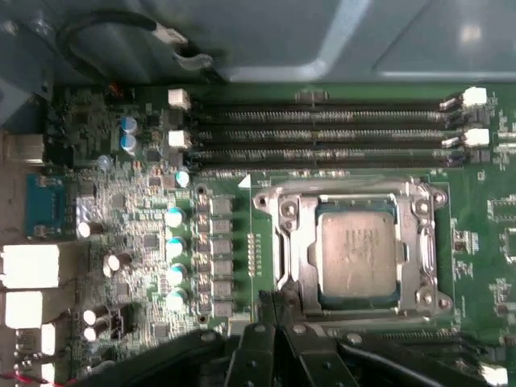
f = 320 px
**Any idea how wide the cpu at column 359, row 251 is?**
4.1 cm

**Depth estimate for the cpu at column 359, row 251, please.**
16.3 cm

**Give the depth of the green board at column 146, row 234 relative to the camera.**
16.8 cm

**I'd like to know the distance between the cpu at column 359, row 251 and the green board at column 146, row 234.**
11.1 cm

